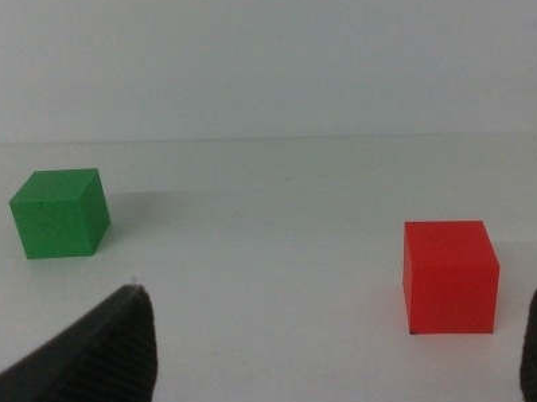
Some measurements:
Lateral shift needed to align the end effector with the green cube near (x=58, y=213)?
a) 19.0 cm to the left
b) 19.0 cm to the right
a)
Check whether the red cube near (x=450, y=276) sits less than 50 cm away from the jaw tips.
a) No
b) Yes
b)
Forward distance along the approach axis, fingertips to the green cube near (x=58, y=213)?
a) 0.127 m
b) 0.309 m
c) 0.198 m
b)
